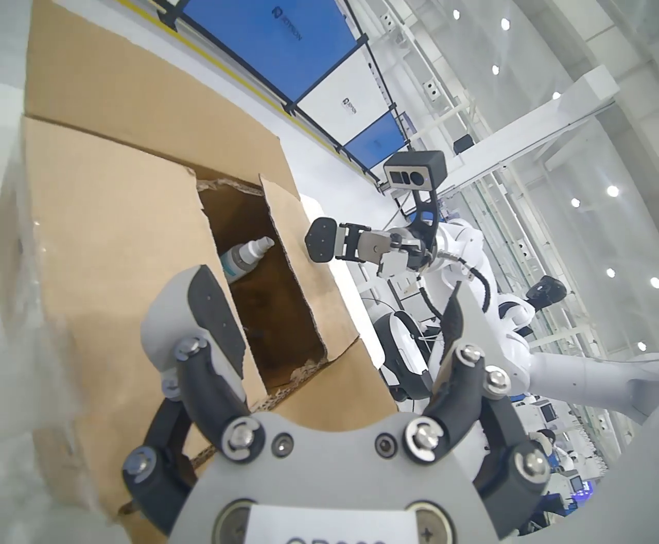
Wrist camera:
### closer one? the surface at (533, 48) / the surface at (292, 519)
the surface at (292, 519)

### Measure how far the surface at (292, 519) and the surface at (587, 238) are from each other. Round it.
712 cm

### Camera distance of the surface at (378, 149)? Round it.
428 cm

